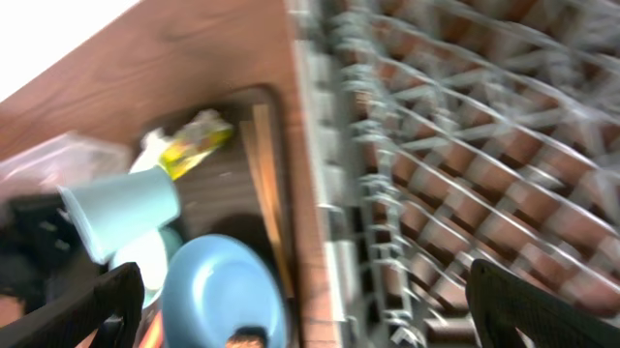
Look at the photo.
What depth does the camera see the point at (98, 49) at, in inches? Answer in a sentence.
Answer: The point at (98, 49) appears at a camera distance of 25.1 inches.
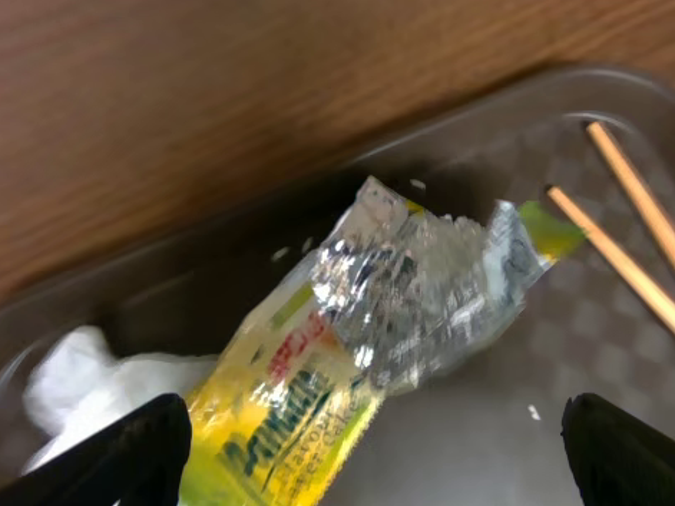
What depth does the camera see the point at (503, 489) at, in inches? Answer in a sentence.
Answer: The point at (503, 489) appears at a camera distance of 6.1 inches.
